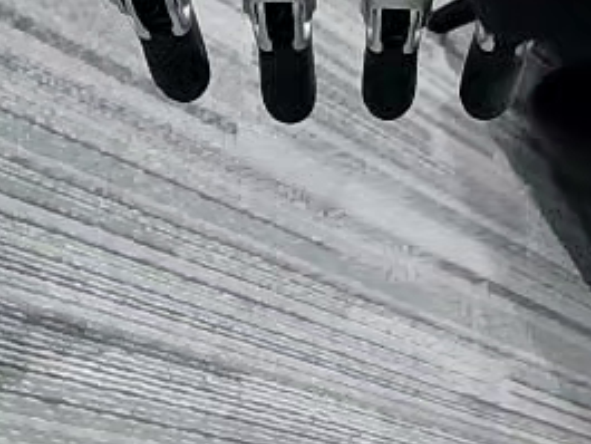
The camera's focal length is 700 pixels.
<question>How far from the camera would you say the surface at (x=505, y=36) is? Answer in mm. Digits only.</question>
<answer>71</answer>
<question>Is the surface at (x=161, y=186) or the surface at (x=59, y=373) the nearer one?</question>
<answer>surface at (x=59, y=373)</answer>
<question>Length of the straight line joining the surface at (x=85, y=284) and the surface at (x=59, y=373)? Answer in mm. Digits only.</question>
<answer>51</answer>
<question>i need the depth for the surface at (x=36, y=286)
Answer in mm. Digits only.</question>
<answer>376</answer>
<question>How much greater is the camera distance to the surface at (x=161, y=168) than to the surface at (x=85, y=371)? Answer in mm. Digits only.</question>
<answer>71</answer>
